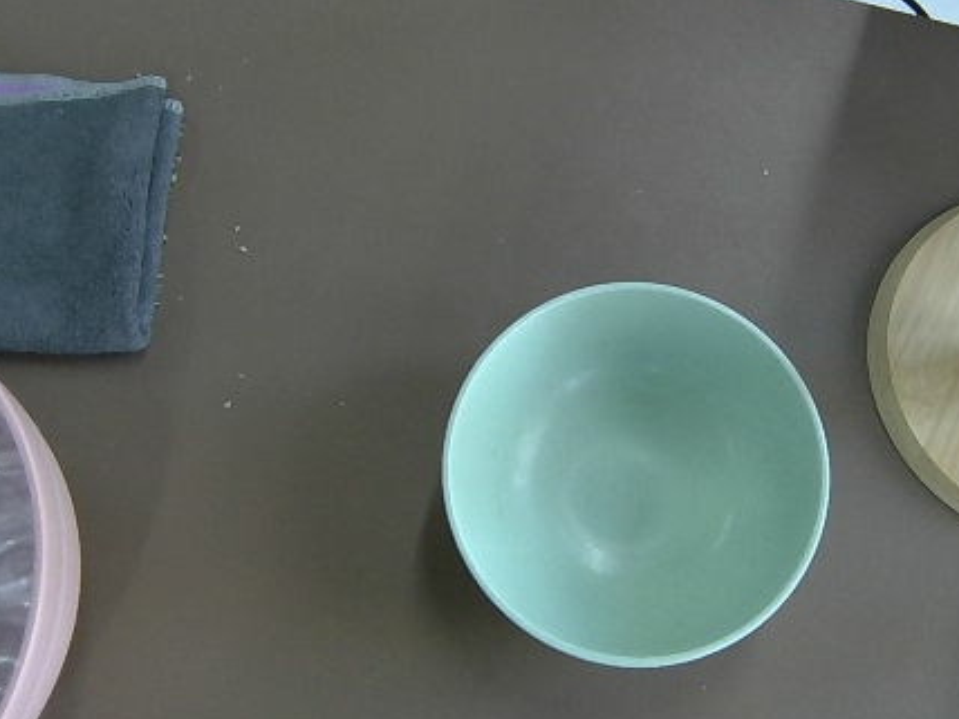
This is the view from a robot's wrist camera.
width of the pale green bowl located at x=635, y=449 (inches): 5.2
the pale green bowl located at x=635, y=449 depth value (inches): 16.0
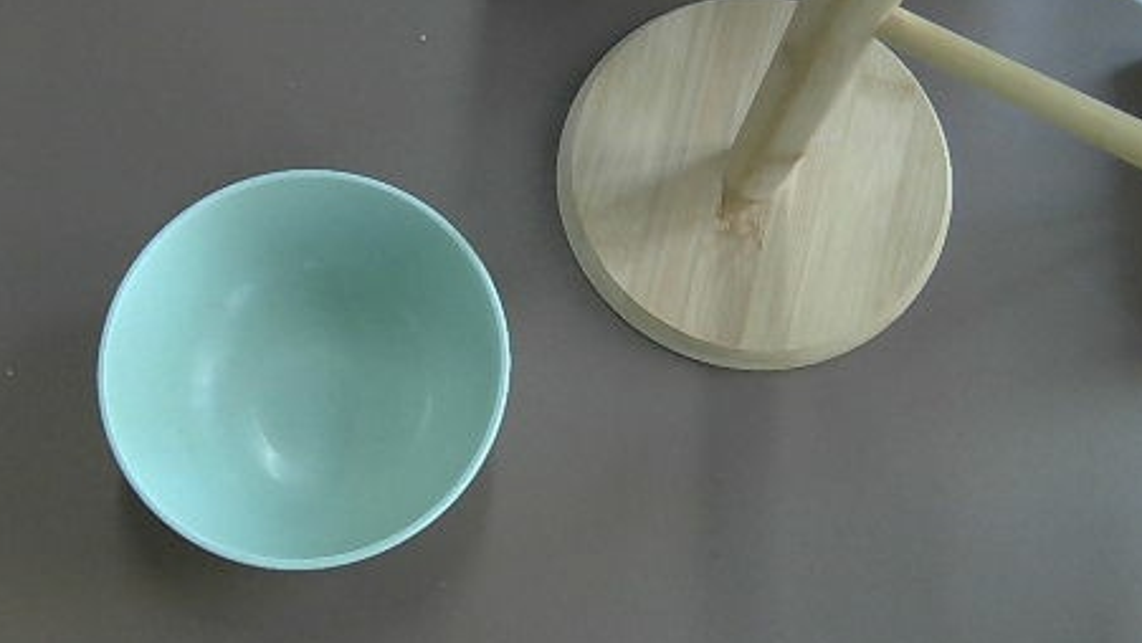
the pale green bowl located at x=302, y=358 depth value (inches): 16.9
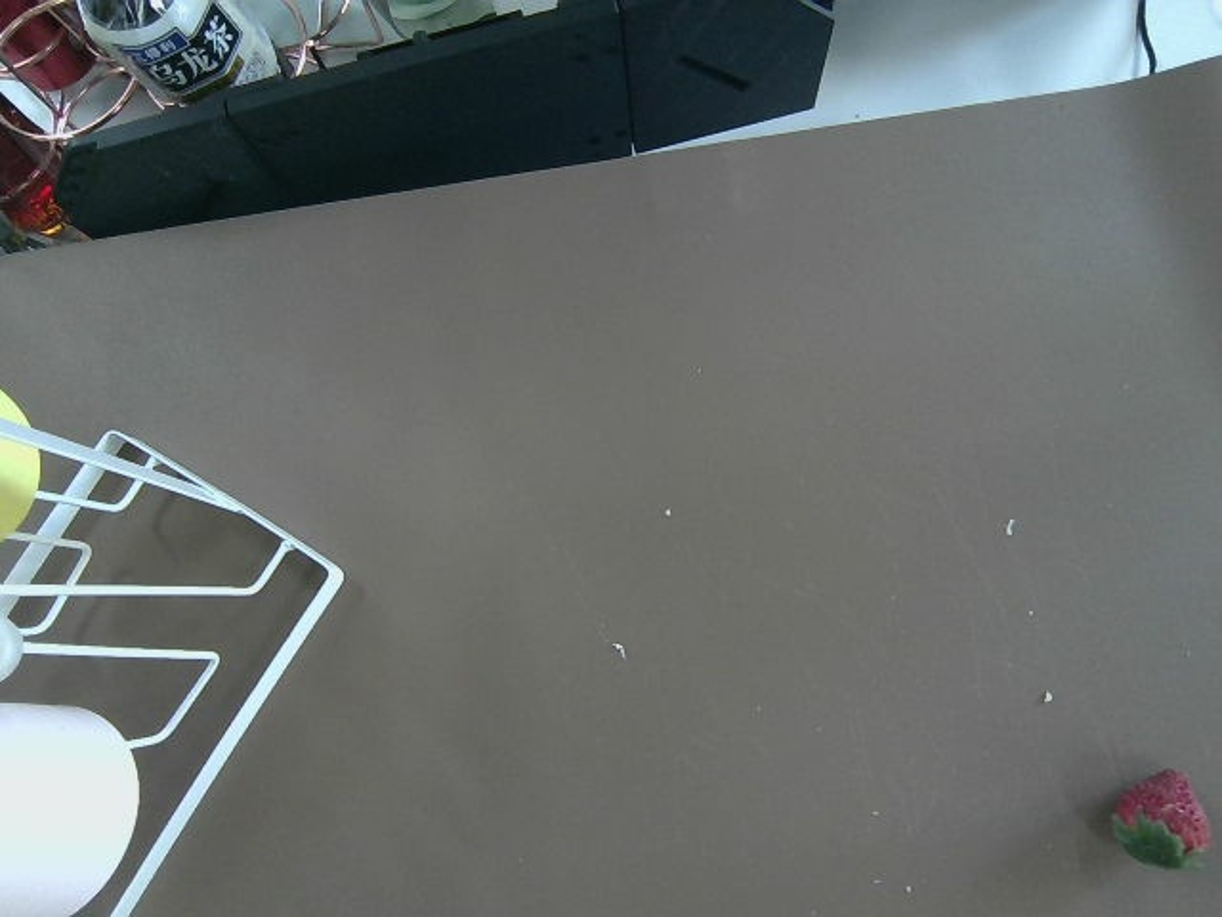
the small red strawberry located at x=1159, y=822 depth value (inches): 12.9
